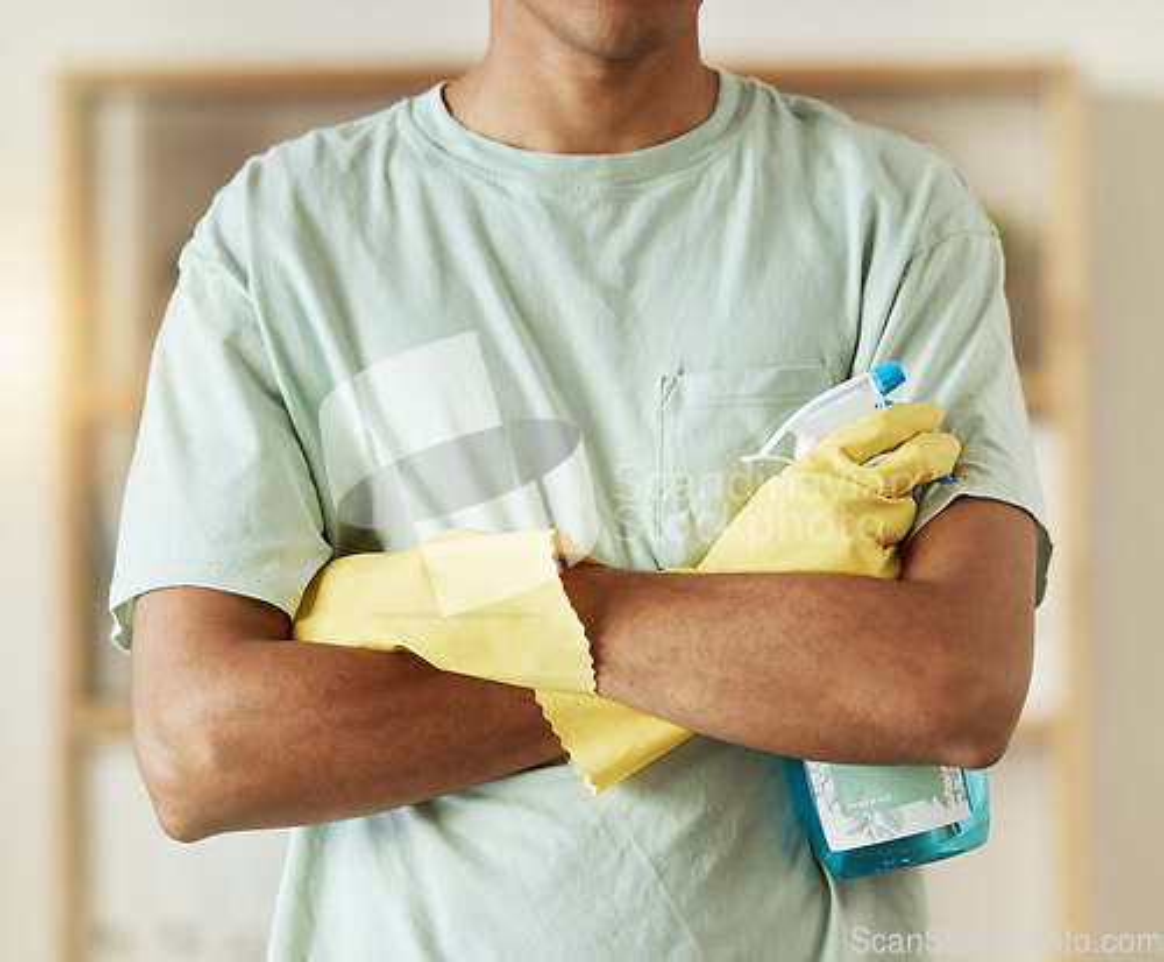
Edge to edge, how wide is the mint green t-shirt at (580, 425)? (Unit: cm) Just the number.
52.2
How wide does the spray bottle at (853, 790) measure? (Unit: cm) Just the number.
10.5
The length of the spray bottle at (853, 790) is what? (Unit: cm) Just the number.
26.3
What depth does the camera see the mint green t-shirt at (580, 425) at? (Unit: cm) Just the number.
113.7
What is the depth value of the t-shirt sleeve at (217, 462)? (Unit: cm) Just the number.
111.4
